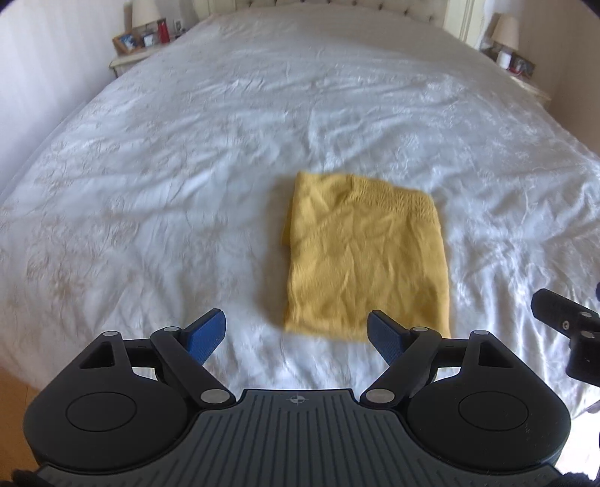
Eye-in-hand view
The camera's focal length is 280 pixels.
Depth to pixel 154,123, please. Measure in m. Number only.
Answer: 0.533
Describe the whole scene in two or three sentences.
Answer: A bed with a pale, shiny patterned cover fills most of the view, with a folded yellow knitted item lying on it. Bedside tables with lamps stand on either side of the headboard. A black two-fingered gripper with blue pads reaches in from the bottom.
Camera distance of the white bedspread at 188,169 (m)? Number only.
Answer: 0.431
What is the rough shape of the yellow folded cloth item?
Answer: Roughly rectangular
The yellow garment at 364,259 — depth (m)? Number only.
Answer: 0.320
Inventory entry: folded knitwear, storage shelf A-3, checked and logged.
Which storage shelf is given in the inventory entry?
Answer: The storage shelf is A-3.
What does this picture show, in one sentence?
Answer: A black gripper is held over a bed with a folded yellow cloth item on its white cover.
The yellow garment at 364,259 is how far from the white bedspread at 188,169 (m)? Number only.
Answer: 0.321
